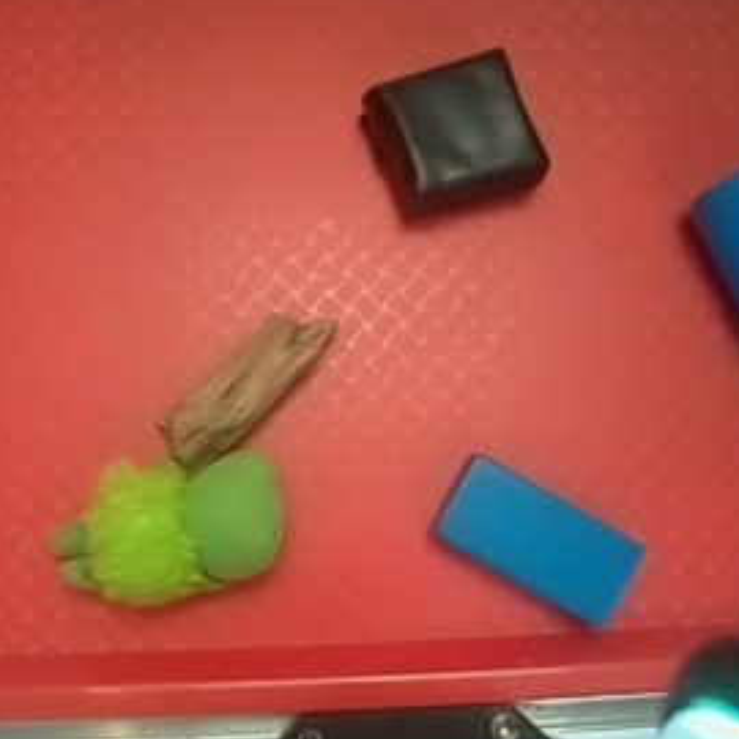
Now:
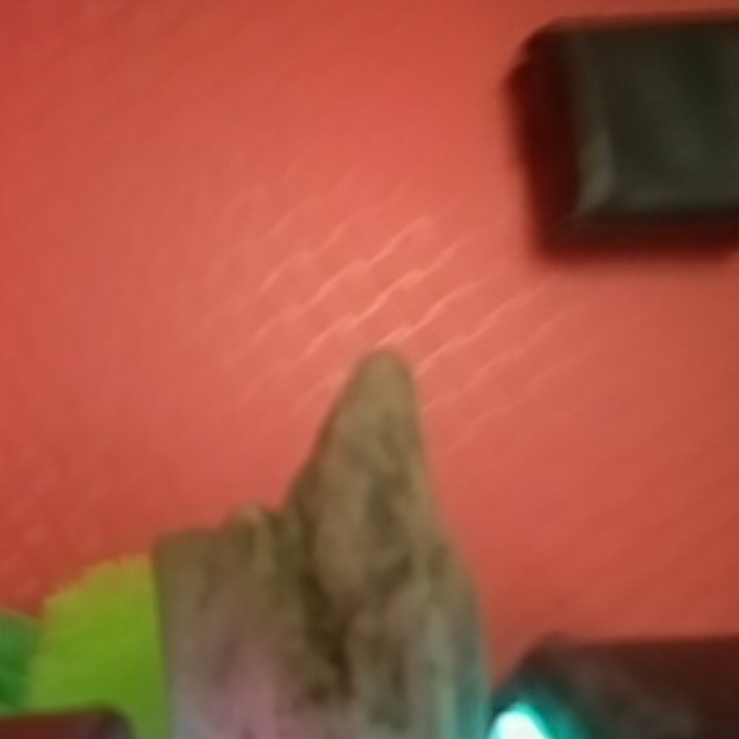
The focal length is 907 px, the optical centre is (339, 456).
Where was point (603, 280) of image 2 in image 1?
[447, 233]
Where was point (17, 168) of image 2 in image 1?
[66, 247]
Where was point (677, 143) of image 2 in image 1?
[466, 137]
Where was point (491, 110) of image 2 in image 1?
[352, 145]
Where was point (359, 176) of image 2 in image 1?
[279, 204]
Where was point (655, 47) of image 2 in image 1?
[440, 83]
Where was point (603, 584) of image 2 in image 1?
[492, 422]
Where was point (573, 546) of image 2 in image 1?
[467, 402]
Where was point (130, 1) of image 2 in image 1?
[113, 129]
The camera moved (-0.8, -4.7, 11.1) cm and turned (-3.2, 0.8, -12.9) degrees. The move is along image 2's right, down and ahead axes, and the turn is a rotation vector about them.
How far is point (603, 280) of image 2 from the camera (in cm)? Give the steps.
In image 1: (447, 233)
Lens distortion: small
With the camera's turn undone = (447, 233) rotated by (3.2, -0.8, 12.9) degrees = (489, 208)
Disparity in x = 489 - 603 = -114 px
Pixels from centre = 489 - 339 = 150 px
Depth = (focal length · move right - pixels from centre · move ahead) / disparity = (907 · (-0.8) - 150 · 11.1) / (-114) = (-725.6 - 1665) / (-114) = -2390.6 / (-114) = 21.0 cm
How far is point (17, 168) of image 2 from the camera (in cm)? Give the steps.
In image 1: (66, 247)
Lens distortion: small
With the camera's turn undone = (66, 247) rotated by (3.2, -0.8, 12.9) degrees = (108, 134)
Disparity in x = 108 - 17 = 91 px
Pixels from centre = 108 - 339 = -231 px
Depth = (focal length · move right - pixels from centre · move ahead) / disparity = (907 · (-0.8) - (-231) · 11.1) / 91 = (-725.6 - (-2564.1)) / 91 = 1838.5 / 91 = 20.2 cm
